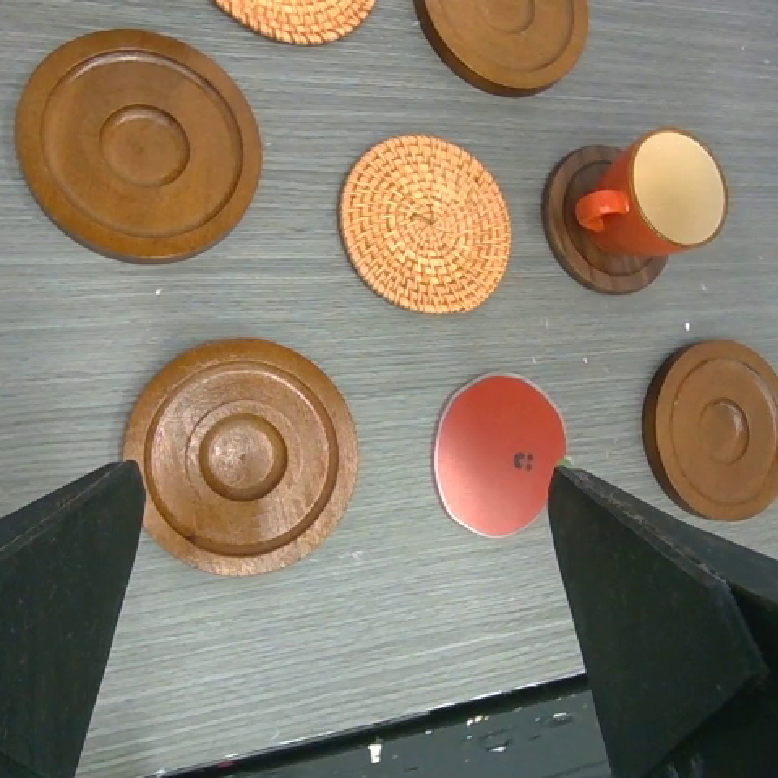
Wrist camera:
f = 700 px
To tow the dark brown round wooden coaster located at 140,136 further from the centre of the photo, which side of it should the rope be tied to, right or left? left
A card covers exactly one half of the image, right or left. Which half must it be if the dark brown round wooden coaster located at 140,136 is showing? right
